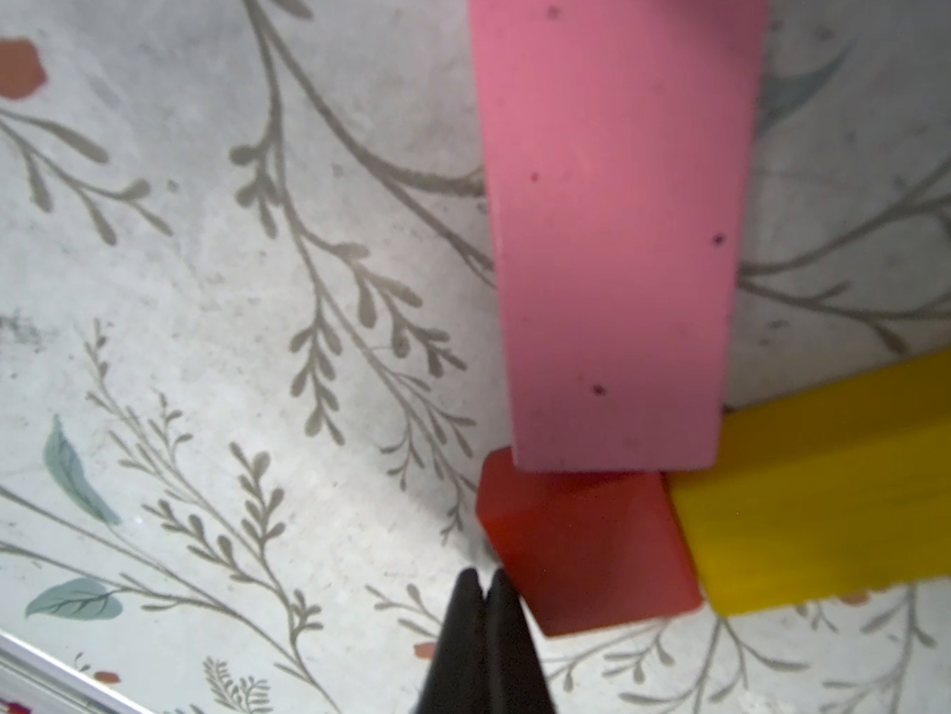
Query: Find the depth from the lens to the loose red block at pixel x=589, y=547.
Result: Around 2.9 inches.
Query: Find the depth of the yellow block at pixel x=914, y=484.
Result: Around 2.5 inches.
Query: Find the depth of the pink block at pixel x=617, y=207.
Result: Around 2.1 inches.
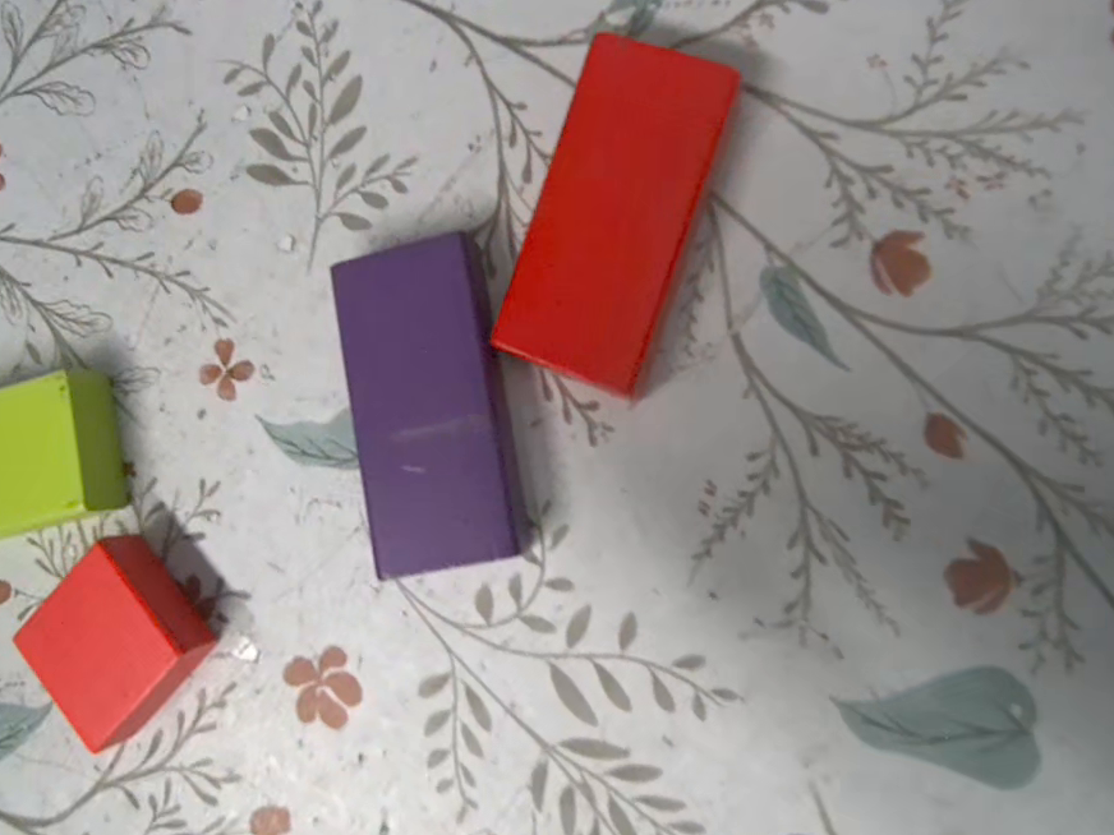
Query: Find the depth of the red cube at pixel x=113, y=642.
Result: Around 7.0 inches.
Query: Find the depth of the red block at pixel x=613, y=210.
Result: Around 6.3 inches.
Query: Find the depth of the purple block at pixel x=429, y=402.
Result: Around 6.6 inches.
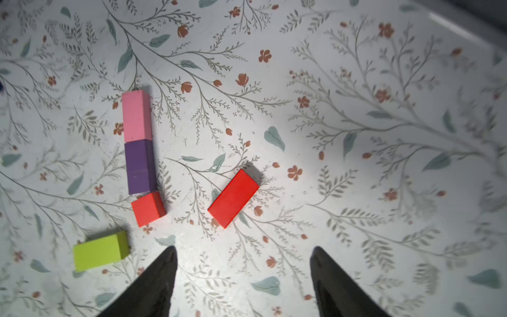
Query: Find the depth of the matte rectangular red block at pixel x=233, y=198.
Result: Around 7.9 inches.
